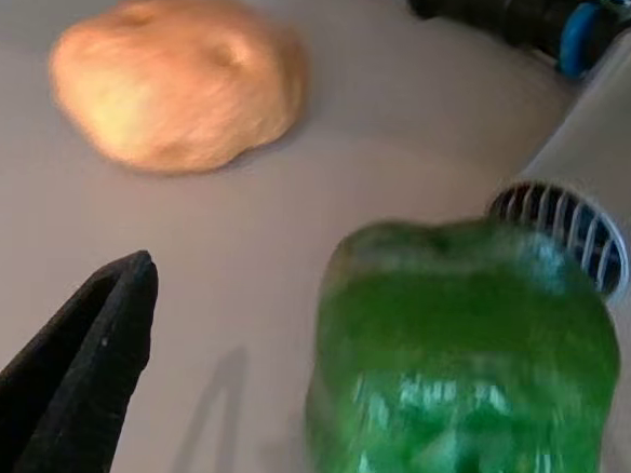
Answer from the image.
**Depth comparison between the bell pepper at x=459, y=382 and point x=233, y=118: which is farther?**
Point x=233, y=118.

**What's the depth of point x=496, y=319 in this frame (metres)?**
0.151 metres.

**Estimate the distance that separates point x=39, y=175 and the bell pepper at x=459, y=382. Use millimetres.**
194 millimetres.

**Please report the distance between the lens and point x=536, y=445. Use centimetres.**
14.6 centimetres.

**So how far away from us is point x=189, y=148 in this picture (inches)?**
10.4 inches.

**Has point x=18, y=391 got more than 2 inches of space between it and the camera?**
Yes.

